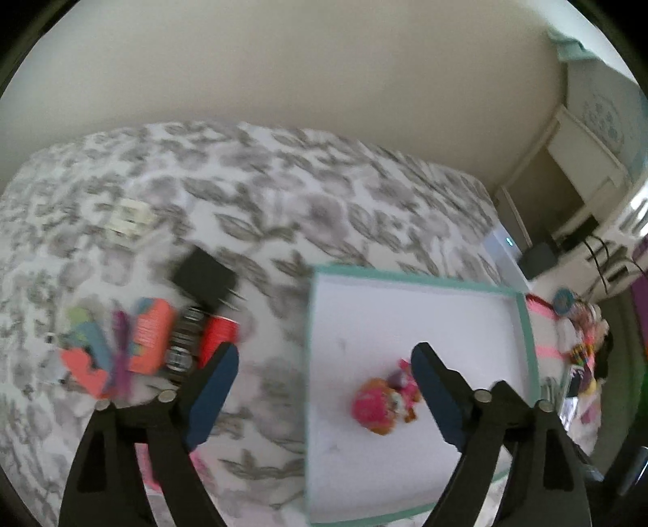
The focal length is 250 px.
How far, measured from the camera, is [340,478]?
0.162 m

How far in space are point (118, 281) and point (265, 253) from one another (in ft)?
0.554

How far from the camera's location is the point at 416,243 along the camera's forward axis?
293mm

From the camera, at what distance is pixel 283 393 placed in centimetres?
19.2

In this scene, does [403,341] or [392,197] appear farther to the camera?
[392,197]

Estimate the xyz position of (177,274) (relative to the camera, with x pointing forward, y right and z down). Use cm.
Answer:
(19.1, -12.6, -0.4)

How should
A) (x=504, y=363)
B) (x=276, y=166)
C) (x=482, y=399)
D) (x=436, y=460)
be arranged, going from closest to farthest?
(x=482, y=399)
(x=436, y=460)
(x=504, y=363)
(x=276, y=166)

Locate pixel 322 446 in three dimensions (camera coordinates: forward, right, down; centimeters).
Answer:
(17.4, 0.0, 14.0)

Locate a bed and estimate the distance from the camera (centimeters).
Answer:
[283,193], 27.5 centimeters

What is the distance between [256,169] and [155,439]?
32.2 cm

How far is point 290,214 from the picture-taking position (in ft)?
0.905

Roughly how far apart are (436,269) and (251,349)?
230 mm

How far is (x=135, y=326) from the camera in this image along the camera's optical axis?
0.171 metres

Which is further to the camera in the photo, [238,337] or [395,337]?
[395,337]

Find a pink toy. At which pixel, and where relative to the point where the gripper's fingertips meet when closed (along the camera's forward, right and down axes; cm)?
[381,405], offset (3.0, 4.3, 5.7)

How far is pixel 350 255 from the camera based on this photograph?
0.268 meters

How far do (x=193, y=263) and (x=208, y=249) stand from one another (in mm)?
42

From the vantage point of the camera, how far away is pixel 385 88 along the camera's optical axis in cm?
32.6

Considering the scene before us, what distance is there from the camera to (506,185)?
446mm
